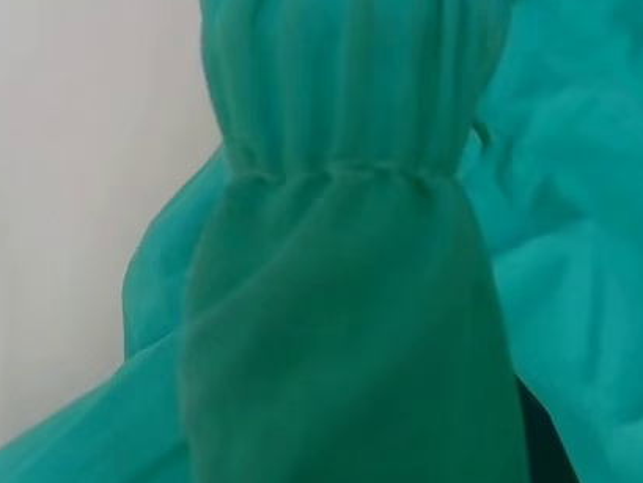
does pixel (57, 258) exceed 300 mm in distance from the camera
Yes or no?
No
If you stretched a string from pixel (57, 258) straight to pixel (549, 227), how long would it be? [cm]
~14.4 cm
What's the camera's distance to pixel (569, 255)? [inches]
That's 6.5 in.
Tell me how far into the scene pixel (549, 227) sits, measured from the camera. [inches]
6.7 in or so.
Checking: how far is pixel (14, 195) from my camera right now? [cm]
The camera is 19.8 cm from pixel (14, 195).
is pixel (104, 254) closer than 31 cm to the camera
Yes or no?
Yes
